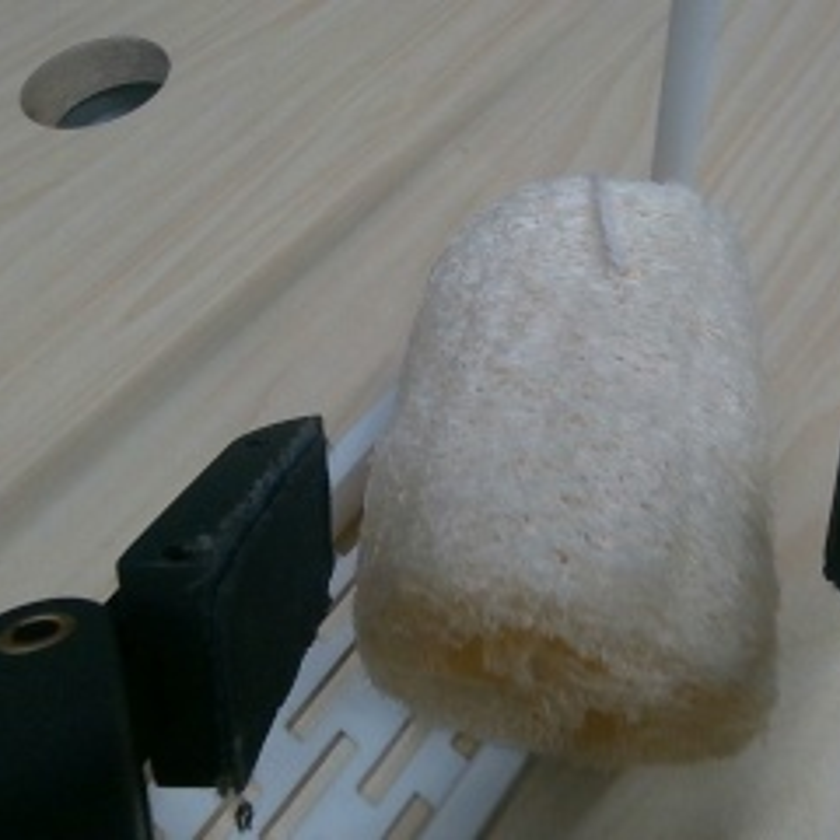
Q: Tell me how far into the scene the pale loofah sponge at column 568, row 596 sits, measured from the camera. Roughly is fine. Say it as you would aloud.
A: Nine centimetres.
Q: how long the pale loofah sponge at column 568, row 596 is? Roughly is fine. Say it as you would aloud.
A: Nine centimetres.
